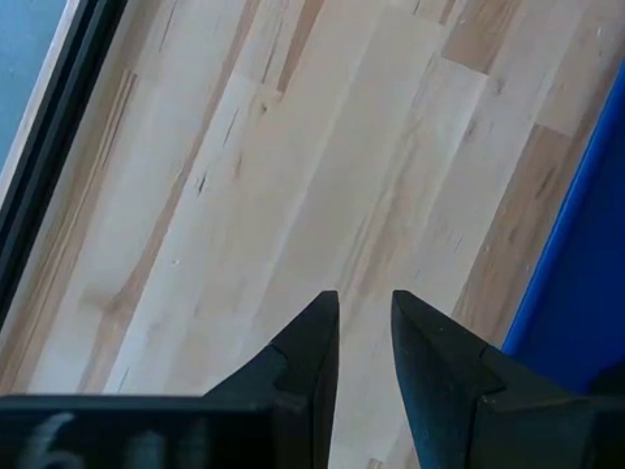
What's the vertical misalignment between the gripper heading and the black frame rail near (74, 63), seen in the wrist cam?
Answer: Should be 0.072 m up.
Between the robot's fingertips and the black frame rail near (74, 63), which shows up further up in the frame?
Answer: In the frame, the black frame rail near (74, 63) appears further up.
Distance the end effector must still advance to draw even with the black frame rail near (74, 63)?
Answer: 0.246 m or so.
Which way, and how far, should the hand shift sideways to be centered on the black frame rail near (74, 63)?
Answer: Just about 0.206 m left.
